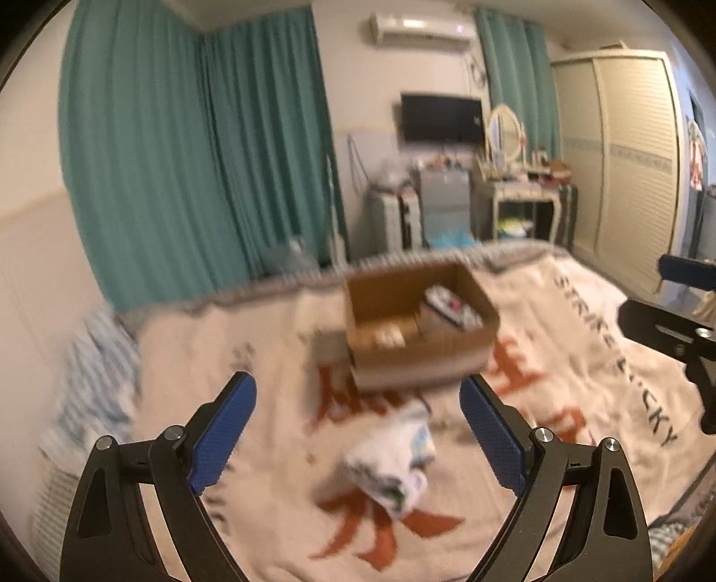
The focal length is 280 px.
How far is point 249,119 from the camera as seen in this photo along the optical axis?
1727 millimetres

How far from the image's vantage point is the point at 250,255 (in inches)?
87.59

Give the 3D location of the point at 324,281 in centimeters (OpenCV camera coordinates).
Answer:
(-7.6, -4.8, 68.0)

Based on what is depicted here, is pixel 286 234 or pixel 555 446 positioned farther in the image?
pixel 286 234

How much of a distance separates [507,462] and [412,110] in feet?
7.569

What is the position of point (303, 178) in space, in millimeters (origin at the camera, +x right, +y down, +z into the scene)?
(-420, -986, 2058)

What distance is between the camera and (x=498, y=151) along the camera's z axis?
1.901 metres

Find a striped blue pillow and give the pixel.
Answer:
(99, 376)

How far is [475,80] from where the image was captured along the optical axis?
1.660 metres

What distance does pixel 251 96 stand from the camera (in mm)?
1639

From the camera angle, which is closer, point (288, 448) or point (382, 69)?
point (288, 448)

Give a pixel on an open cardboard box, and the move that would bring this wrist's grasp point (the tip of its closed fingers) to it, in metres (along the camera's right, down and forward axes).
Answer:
(416, 331), offset (0.115, 0.023, 0.372)

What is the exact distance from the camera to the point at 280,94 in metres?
1.662

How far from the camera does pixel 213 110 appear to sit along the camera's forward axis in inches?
60.93

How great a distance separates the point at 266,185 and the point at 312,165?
0.409m

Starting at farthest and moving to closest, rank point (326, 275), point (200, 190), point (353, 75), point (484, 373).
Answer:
point (353, 75) → point (200, 190) → point (326, 275) → point (484, 373)

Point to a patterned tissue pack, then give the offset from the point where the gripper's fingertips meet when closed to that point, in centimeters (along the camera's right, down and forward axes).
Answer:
(452, 309), offset (15.1, -2.1, 28.0)

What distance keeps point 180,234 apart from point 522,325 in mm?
1527

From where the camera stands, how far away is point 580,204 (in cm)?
182.2

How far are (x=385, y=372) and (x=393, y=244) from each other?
1.640 m
